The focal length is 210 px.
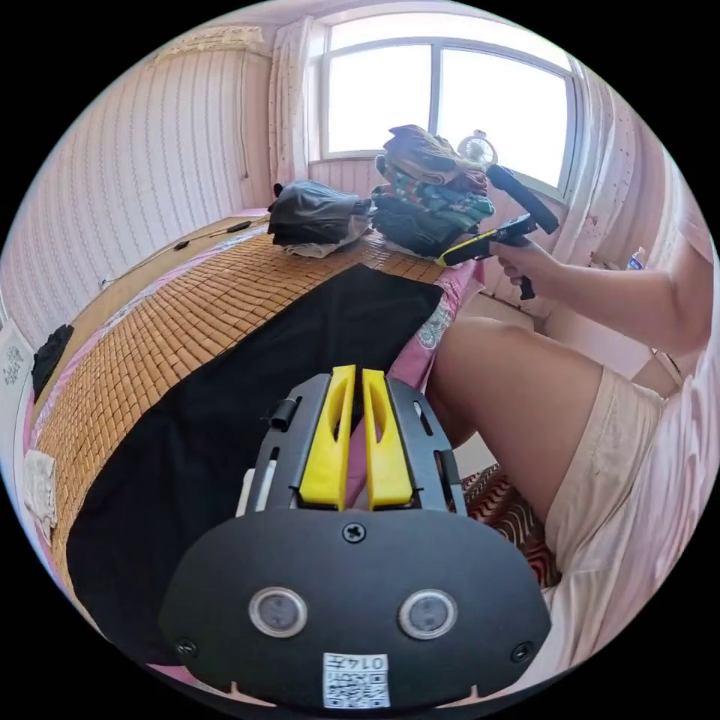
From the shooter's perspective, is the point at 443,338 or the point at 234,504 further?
the point at 443,338

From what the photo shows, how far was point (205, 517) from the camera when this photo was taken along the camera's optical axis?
193 mm

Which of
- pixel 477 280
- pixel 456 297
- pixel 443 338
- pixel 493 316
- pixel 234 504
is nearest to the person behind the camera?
pixel 234 504

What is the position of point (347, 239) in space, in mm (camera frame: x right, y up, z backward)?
(-53, 452, -674)

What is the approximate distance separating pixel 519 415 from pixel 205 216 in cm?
259.2

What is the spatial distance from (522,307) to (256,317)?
6.956ft

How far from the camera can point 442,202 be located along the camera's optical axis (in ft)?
1.650

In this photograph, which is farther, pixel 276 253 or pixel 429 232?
pixel 276 253

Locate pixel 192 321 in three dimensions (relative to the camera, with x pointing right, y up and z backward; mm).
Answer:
(-480, 128, -473)

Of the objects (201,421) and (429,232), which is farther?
(429,232)

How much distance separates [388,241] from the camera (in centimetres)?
73.9

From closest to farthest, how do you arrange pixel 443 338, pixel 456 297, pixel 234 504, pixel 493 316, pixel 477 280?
pixel 234 504 < pixel 443 338 < pixel 456 297 < pixel 477 280 < pixel 493 316

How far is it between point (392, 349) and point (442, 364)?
0.120 meters

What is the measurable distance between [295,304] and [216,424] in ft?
1.032

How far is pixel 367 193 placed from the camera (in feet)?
5.013

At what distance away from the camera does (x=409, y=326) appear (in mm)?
431

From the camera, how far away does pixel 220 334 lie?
0.434 m

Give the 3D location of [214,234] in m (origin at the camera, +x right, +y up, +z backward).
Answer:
(-1.053, 0.937, -1.097)

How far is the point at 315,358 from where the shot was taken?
1.202ft

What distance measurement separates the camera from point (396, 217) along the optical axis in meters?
0.592

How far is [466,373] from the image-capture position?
36.5 cm

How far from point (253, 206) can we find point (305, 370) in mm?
2504

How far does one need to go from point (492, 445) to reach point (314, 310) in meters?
0.441
